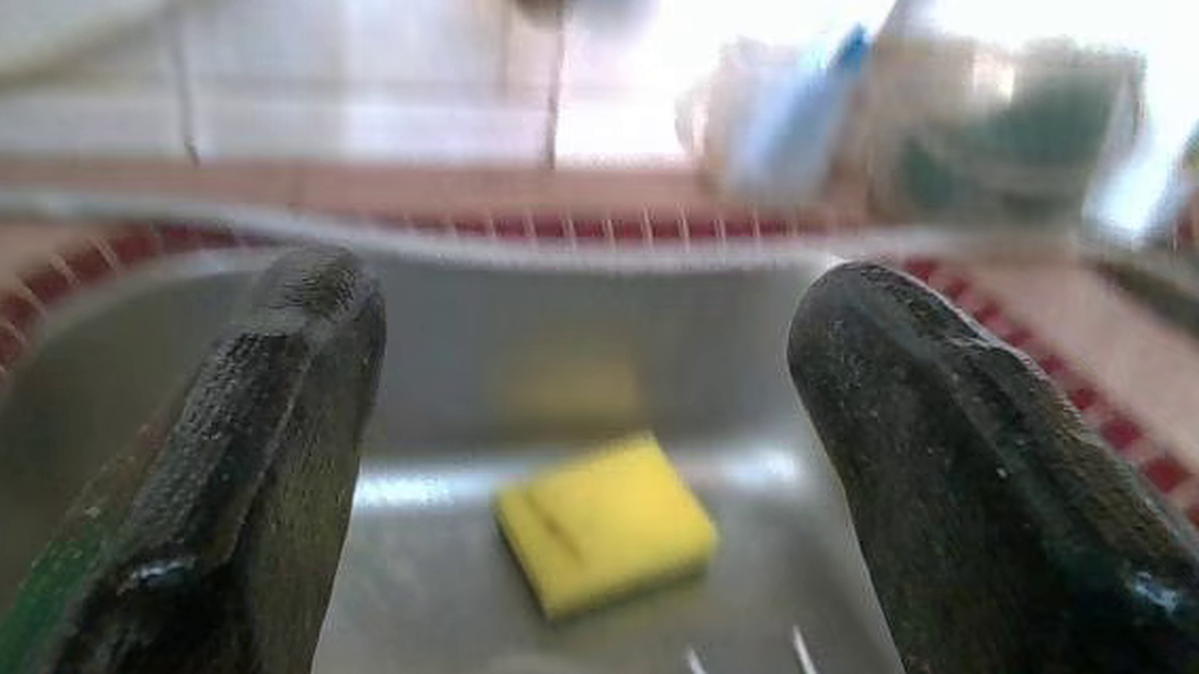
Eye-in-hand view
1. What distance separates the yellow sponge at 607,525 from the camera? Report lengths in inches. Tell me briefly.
The depth is 16 in.
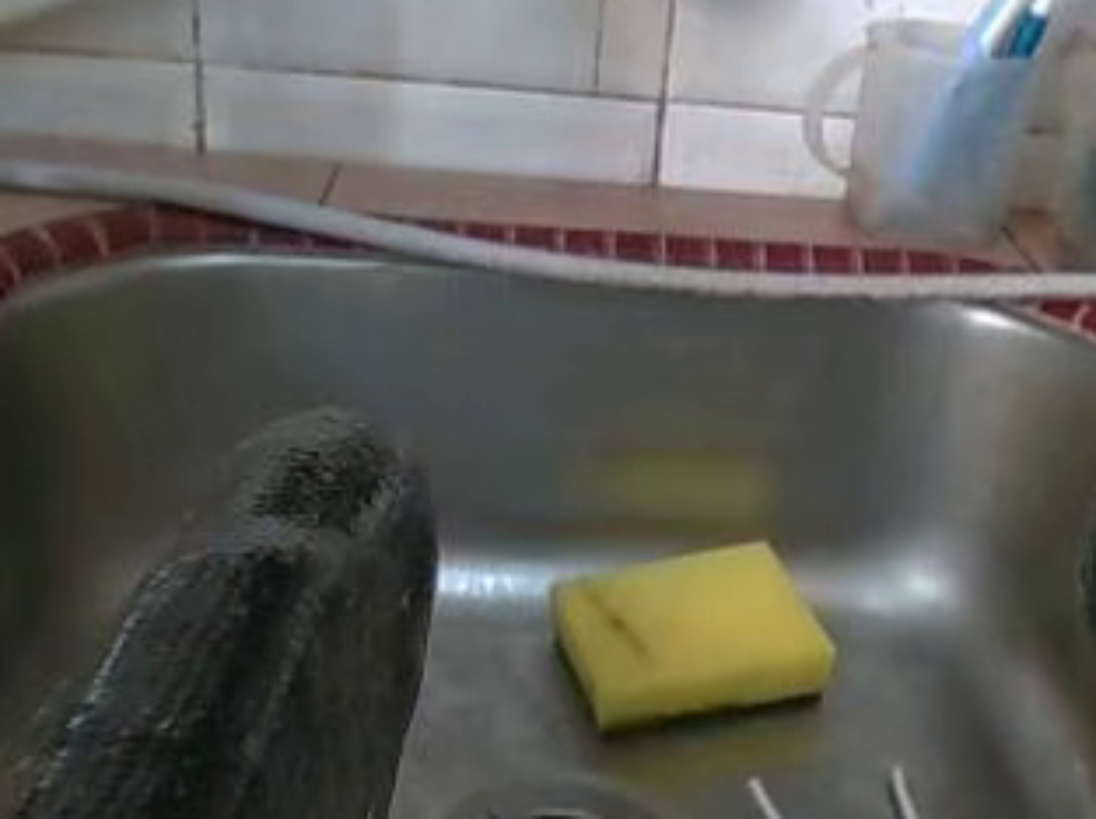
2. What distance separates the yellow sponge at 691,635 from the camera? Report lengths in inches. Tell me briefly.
The depth is 21 in.
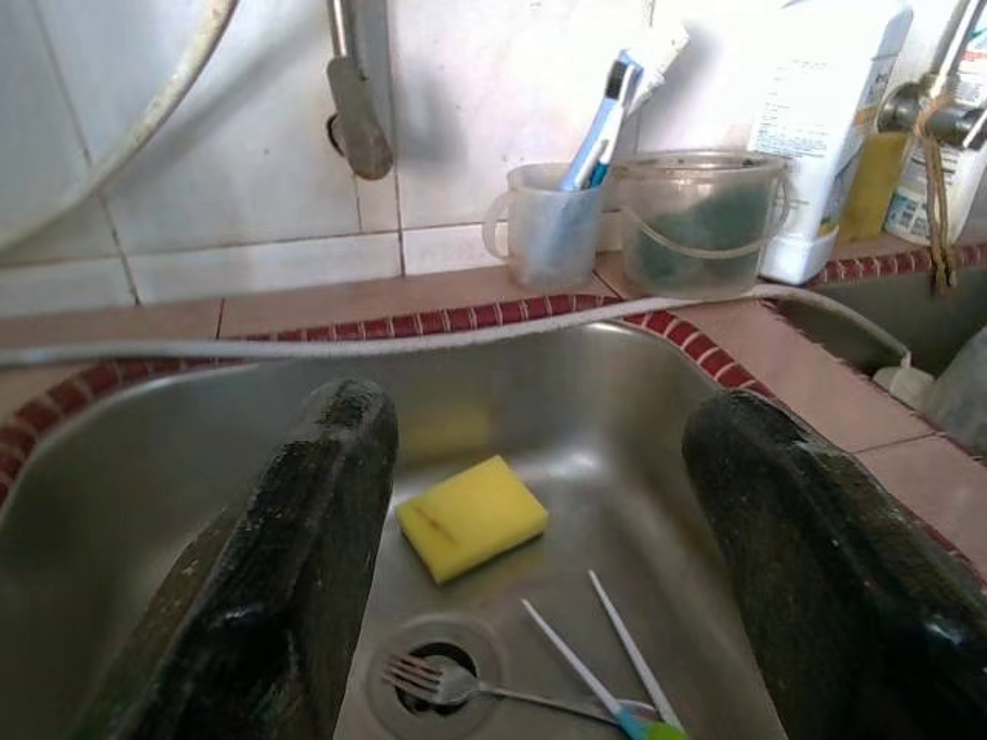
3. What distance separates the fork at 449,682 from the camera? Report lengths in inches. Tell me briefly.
The depth is 15 in.
